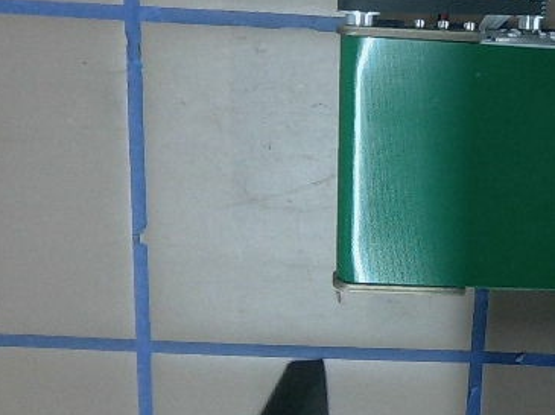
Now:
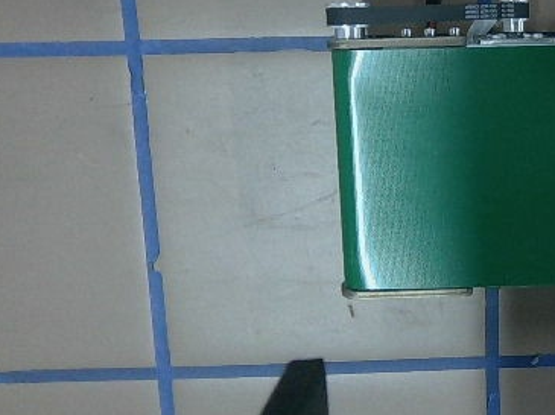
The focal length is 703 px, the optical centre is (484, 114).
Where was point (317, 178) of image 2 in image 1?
[313, 161]
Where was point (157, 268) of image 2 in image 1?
[143, 240]
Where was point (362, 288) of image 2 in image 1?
[354, 280]
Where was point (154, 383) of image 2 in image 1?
[132, 355]
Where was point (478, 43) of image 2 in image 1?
[492, 39]
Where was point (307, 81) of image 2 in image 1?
[311, 61]
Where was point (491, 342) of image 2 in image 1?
[477, 338]
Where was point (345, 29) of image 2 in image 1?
[357, 15]
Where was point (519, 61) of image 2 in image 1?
[532, 62]
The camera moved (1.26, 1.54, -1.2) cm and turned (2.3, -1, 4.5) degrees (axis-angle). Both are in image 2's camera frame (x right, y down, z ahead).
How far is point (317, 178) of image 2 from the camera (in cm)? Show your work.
Match in image 1: (313, 161)
Lens distortion: small
With the camera's turn undone = (313, 161) rotated by (-2.3, 1, -4.5) degrees = (331, 202)
Disparity in y = 202 − 178 = 24 px
Pixels from centre = 202 − 114 = 88 px
Depth = (focal length × move down − pixels from centre × move ahead) / disparity = (703 × 1.54 − 88 × (-1.2)) / 24 = (1082.62 − (-105.6)) / 24 = 1188.22 / 24 = 49.5 cm
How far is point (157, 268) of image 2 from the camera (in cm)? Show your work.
Match in image 1: (143, 240)
Lens distortion: small
With the camera's turn undone = (143, 240) rotated by (-2.3, 1, -4.5) degrees = (167, 294)
Disparity in y = 294 − 268 = 26 px
Pixels from centre = 294 − 114 = 180 px
Depth = (focal length × move down − pixels from centre × move ahead) / disparity = (703 × 1.54 − 180 × (-1.2)) / 26 = (1082.62 − (-216)) / 26 = 1298.62 / 26 = 49.9 cm
